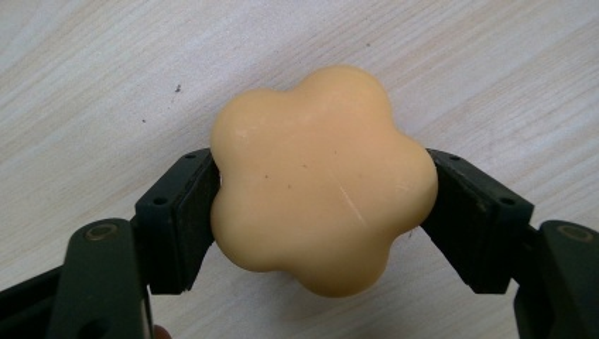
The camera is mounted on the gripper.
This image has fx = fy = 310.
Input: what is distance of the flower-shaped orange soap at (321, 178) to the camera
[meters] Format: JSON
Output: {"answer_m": 0.078}
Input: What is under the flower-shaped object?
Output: A light wood-grain surface is under the flower-shaped object.
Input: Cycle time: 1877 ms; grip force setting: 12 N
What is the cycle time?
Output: The cycle time is 1877 ms.
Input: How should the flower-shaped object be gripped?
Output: Gently, from opposite sides
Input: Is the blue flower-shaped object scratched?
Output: It's pale orange, not blue, and has a light scratch
